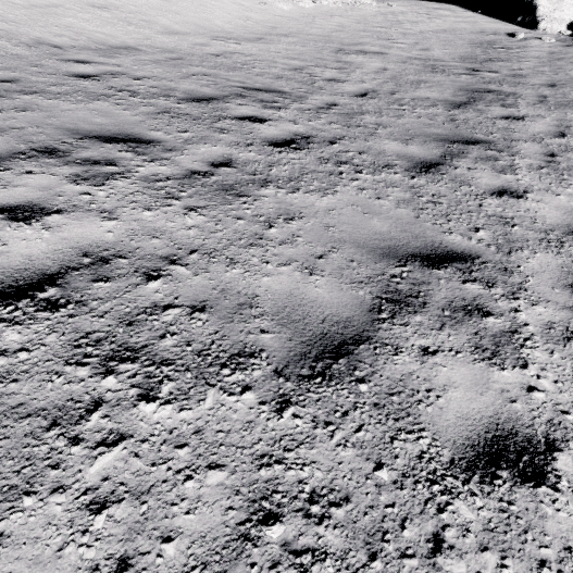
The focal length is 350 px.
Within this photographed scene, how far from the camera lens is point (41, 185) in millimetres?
3363

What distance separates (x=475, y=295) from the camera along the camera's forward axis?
3115mm

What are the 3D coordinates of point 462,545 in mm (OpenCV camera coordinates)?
(812, 1200, 1642)

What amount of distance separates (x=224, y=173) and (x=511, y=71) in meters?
11.5

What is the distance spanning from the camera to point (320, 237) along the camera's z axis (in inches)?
137

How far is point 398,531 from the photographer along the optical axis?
64.6 inches

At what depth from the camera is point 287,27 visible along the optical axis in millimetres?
12918

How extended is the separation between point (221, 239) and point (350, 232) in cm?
135

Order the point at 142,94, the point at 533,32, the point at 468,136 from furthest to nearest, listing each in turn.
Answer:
1. the point at 533,32
2. the point at 468,136
3. the point at 142,94

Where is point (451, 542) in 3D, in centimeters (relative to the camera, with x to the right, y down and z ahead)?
(76, 119, 164)

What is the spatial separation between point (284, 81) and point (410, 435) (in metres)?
8.58

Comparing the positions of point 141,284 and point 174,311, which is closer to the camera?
point 174,311

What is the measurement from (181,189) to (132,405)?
8.52 feet

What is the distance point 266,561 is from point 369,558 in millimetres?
453

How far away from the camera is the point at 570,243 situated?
163 inches

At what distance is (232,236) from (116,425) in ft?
6.42

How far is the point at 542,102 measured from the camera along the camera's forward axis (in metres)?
8.77

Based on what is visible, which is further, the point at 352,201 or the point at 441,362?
the point at 352,201

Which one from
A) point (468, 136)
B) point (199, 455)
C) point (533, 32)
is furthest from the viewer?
point (533, 32)

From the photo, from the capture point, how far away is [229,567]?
1435 mm

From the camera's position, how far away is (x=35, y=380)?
6.25 feet

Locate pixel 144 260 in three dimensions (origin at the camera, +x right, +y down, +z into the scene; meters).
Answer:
(-1.19, -0.22, 2.83)

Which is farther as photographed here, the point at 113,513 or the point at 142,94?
the point at 142,94
